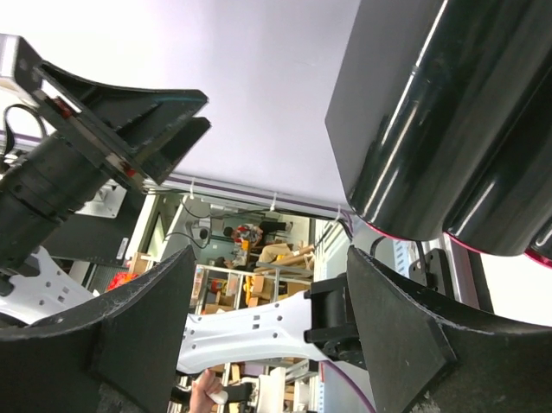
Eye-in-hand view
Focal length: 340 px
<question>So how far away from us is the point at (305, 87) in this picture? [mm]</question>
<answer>Maybe 490 mm.</answer>
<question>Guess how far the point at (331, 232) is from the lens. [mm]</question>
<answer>Maybe 880 mm.</answer>
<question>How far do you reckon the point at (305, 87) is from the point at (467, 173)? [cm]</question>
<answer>Just about 35.5 cm.</answer>
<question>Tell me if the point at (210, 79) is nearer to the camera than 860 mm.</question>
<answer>Yes</answer>
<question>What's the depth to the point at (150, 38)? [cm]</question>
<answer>It's 44.4 cm away.</answer>
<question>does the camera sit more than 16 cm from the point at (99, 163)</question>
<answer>Yes</answer>
